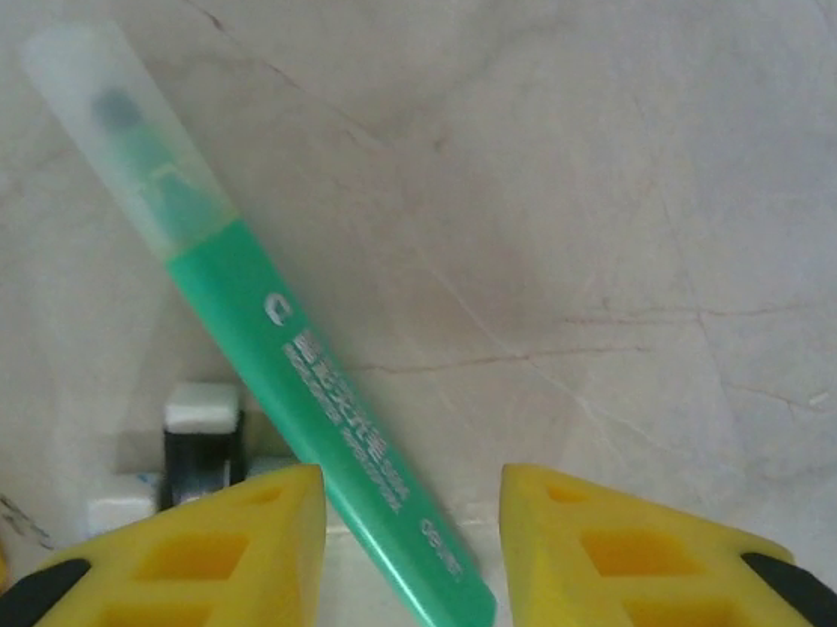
<question>Suppose the frosted cap @ (122, 134) gets flicked horizontally so it crosses the whole picture before leaving. Does it go left or right?</question>
<answer>right</answer>
<question>If the camera image were mistakenly flipped horizontally, would the frosted cap @ (122, 134) appear to the right or left of the gripper?</question>
<answer>right</answer>
